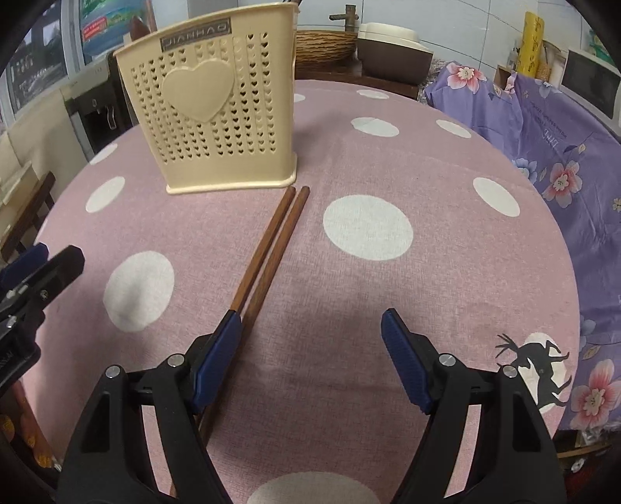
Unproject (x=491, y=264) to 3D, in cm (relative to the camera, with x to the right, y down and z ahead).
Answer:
(15.0, 1.2, 15.7)

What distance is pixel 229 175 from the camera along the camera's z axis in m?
0.196

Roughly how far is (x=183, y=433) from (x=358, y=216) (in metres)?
0.176

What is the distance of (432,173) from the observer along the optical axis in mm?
231

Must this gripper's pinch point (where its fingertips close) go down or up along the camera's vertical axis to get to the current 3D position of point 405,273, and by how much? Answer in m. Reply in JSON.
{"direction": "up", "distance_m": 0.021}

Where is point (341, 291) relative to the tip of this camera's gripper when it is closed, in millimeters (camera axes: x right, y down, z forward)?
(18, -11, 16)

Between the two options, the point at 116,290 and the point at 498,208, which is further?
the point at 498,208

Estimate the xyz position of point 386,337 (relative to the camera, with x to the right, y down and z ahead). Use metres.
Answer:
(0.036, 0.042, 0.105)

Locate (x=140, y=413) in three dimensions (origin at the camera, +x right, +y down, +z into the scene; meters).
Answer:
(-0.063, 0.060, 0.055)

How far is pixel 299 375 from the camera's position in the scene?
0.114m

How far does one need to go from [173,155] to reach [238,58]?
10.4 cm

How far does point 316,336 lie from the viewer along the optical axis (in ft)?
0.419

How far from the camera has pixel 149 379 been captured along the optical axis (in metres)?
0.063

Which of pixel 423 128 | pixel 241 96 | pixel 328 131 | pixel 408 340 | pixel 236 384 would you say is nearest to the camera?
pixel 408 340

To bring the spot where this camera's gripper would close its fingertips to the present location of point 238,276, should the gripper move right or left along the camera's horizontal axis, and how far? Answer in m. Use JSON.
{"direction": "left", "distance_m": 0.049}

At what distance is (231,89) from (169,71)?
0.171 ft

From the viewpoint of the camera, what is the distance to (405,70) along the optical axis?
499mm

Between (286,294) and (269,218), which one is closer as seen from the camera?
(286,294)

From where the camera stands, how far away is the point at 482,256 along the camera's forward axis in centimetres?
16.2

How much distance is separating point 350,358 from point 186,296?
0.110 m

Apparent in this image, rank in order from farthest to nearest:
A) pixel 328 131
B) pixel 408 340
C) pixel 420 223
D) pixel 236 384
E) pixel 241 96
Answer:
pixel 328 131, pixel 420 223, pixel 241 96, pixel 236 384, pixel 408 340

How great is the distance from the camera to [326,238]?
6.73 inches

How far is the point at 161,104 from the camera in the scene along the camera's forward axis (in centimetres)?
13.1

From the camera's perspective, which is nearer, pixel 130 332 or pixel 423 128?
pixel 130 332

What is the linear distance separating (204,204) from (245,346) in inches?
5.22

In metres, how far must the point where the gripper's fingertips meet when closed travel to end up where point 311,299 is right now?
0.015

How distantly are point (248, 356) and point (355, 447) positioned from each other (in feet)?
0.251
